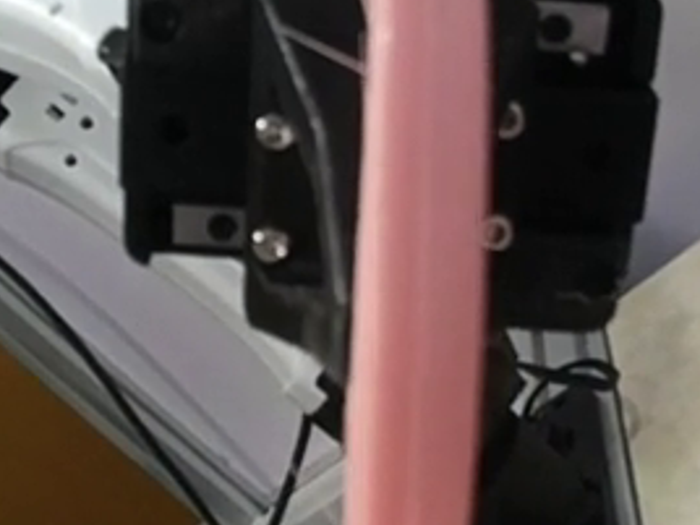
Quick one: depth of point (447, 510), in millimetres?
113
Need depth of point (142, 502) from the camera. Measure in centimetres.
173.6
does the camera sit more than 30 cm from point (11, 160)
Yes
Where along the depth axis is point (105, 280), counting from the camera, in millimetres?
847
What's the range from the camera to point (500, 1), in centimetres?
22.1
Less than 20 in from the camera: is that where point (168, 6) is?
Yes
